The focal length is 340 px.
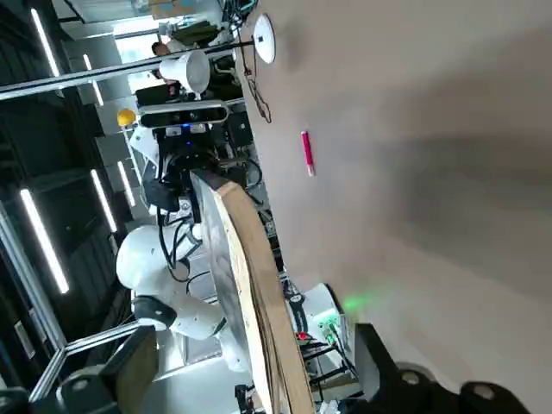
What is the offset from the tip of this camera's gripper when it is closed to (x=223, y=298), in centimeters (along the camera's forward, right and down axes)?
(19.0, -4.7, 3.9)

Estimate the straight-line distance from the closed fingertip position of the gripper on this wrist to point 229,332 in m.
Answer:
0.921

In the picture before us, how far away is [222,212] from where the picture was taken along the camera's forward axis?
0.219m

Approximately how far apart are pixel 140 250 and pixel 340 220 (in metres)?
0.500

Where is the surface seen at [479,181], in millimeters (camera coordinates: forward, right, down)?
(411, 251, -33)

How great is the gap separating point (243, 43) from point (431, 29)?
0.842 meters

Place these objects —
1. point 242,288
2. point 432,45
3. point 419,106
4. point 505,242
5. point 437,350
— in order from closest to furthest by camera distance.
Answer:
point 242,288, point 505,242, point 432,45, point 419,106, point 437,350

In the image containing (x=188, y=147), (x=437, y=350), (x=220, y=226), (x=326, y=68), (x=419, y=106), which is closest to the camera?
(x=220, y=226)

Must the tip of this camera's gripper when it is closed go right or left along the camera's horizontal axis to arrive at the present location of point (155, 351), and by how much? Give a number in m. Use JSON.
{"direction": "left", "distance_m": 0.042}

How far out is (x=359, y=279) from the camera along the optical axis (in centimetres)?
84.8

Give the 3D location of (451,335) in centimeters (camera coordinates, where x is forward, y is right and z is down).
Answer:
(54.8, 28.8, 20.9)

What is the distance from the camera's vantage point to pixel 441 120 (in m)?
0.447

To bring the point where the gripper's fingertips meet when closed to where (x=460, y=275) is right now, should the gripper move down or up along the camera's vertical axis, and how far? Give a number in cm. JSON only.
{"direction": "down", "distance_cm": 4.5}

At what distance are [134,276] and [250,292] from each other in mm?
722

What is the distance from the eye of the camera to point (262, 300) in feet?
0.635

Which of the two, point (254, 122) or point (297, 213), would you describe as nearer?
point (297, 213)

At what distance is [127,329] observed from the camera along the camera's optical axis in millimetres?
1472

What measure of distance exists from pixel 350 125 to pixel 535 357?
1.571ft

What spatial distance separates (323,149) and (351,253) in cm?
27.3

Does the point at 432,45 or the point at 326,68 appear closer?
the point at 432,45

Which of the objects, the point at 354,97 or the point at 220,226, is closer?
the point at 220,226

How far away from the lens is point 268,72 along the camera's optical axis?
43.65 inches

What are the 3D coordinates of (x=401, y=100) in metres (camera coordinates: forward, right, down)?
(0.512, 0.192, -0.167)

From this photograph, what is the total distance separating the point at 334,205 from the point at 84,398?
81.3 centimetres

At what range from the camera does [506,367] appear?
1.481 feet

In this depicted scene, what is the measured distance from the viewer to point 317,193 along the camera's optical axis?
97.4 centimetres

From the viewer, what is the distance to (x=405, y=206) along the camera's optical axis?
57.5cm
